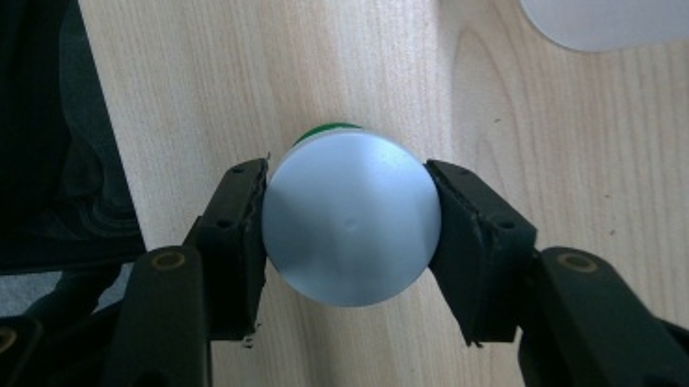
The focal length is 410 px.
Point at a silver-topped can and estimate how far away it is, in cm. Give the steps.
Position in the image: (349, 222)
Endpoints: (263, 217), (440, 217)
Span in the image = 440 - 263 = 177 px
Actual span: about 3.8 cm
Distance = focal length * actual span / span in the image = 410 * 3.8 / 177 = 8.8 cm
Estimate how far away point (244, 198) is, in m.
0.083
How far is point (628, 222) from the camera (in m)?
0.149
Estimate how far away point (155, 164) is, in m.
0.153
